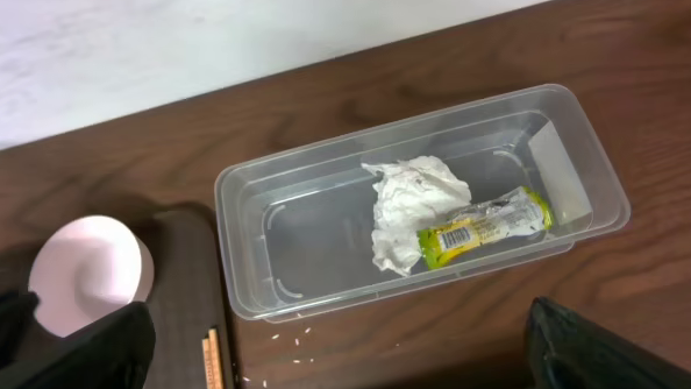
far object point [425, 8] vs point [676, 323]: point [425, 8]
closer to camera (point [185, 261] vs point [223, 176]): point [223, 176]
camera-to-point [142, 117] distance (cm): 47
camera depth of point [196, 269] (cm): 40
